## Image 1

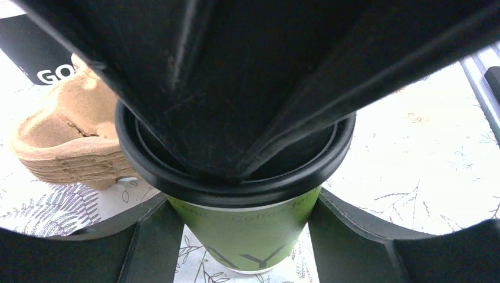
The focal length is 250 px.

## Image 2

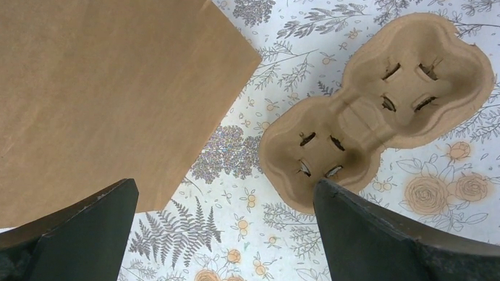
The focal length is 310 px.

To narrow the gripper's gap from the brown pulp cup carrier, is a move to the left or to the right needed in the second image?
right
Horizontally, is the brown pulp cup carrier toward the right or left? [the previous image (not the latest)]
left
